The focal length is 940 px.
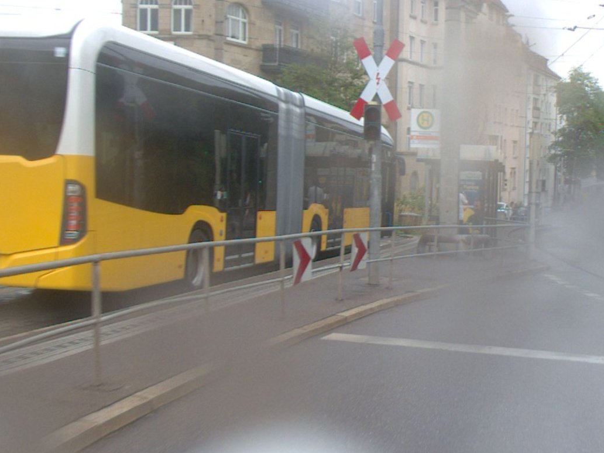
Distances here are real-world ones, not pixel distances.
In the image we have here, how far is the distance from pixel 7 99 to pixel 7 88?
0.46 ft

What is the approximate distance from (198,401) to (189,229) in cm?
592

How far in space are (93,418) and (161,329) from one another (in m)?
3.62

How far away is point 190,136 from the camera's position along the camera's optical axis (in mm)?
16010

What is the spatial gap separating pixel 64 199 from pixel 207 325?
2025mm

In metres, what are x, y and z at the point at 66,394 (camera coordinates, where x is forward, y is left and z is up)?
(6.79, 1.62, -1.10)

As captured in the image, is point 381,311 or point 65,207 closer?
point 65,207

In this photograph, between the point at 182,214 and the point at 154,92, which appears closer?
the point at 182,214

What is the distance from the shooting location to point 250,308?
1173 cm

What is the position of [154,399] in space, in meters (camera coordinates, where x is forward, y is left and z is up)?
(6.75, 1.01, -1.14)

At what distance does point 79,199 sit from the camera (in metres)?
10.5

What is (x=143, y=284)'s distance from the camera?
1184 centimetres

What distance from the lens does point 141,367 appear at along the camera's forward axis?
7.76 meters

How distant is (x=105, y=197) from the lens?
35.5 ft

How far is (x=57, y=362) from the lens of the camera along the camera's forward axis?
310 inches

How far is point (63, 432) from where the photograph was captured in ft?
19.3

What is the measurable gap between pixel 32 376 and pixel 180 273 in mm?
5653

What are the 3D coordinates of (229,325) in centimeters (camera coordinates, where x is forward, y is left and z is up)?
(1052, 78, -103)

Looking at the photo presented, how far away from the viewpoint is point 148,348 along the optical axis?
8796 millimetres

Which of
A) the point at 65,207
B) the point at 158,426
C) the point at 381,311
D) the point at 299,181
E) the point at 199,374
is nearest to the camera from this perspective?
the point at 158,426

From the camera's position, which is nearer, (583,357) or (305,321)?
(583,357)

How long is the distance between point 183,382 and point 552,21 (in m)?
17.2

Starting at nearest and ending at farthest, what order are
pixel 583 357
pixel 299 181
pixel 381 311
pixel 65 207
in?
pixel 583 357 < pixel 65 207 < pixel 381 311 < pixel 299 181
